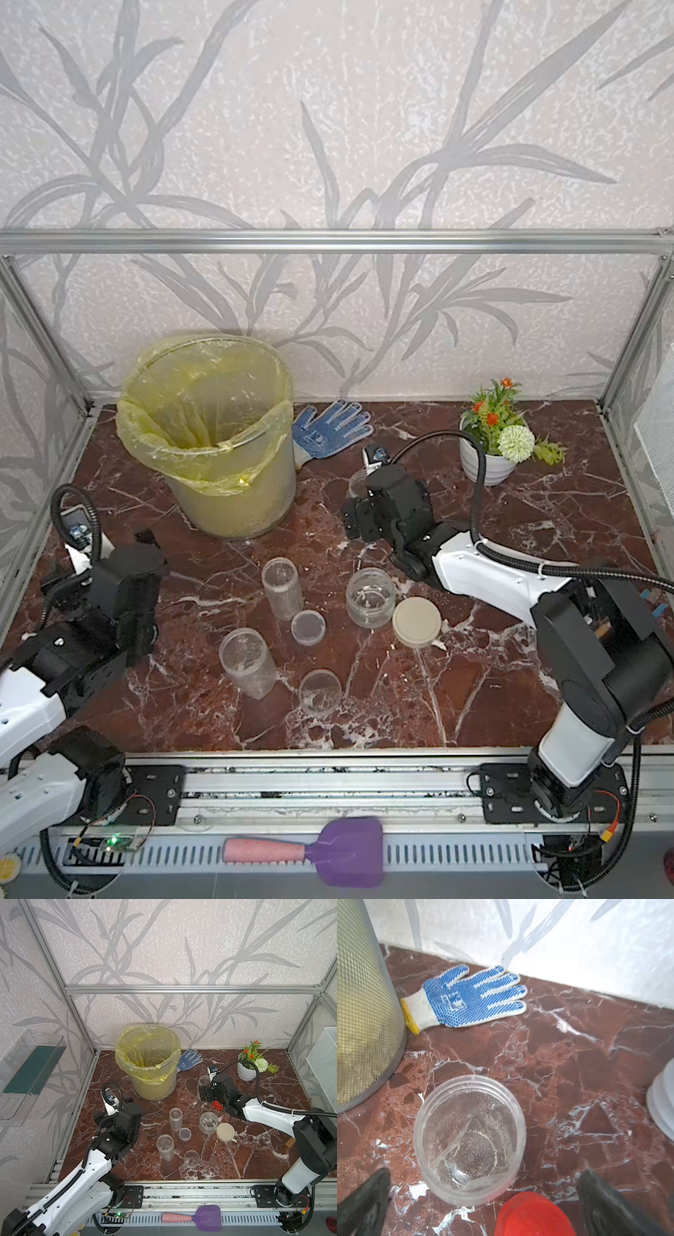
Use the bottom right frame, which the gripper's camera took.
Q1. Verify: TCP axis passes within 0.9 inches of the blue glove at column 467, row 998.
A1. No.

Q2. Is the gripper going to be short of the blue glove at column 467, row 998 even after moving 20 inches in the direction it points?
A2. No.

